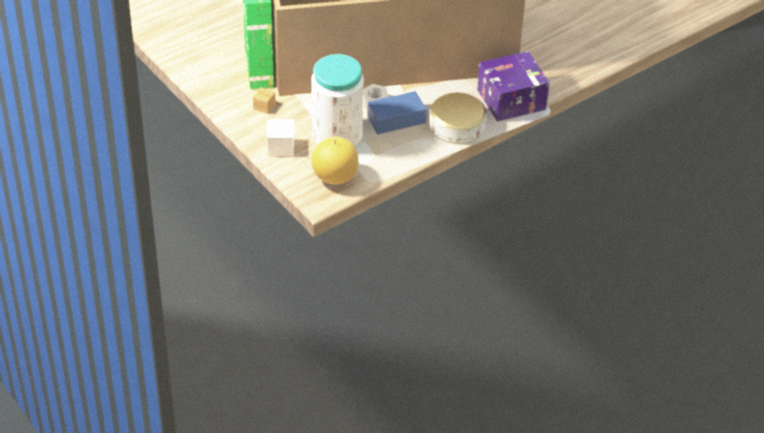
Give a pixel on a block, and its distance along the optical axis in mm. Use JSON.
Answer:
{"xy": [264, 100], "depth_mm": 2527}

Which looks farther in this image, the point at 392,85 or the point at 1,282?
the point at 1,282

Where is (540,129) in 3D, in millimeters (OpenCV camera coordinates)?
(361, -198, 3780)

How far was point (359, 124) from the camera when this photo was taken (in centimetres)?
246.8

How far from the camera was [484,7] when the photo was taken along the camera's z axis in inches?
99.01

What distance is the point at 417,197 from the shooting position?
361.7 cm

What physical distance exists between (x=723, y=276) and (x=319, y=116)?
52.46 inches

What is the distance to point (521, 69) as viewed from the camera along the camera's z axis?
8.339ft

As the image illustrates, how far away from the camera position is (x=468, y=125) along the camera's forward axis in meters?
2.484

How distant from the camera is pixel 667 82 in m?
3.907

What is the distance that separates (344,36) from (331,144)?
200mm

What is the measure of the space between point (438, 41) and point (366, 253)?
1016 mm

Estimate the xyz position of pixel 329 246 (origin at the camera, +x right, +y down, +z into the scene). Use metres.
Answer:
(-0.111, 0.064, 3.505)

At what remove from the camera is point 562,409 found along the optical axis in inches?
126.44

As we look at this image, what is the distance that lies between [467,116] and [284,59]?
29.2cm

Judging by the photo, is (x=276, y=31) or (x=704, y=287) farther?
(x=704, y=287)

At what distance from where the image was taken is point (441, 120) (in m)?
2.490
